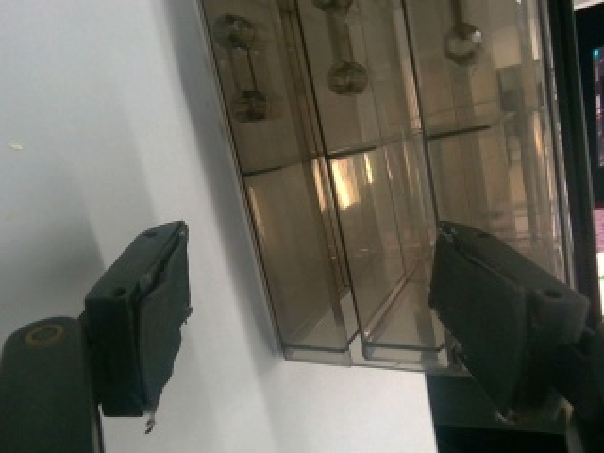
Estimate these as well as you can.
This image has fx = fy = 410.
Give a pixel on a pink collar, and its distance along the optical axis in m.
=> This image doesn't seem to have a pink collar in it.
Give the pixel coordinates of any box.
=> (x=367, y=189)
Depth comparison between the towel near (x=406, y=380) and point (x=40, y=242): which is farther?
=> I can't tell, because I don't see any towel.
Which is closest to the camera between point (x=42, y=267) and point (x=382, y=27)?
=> Point (x=42, y=267).
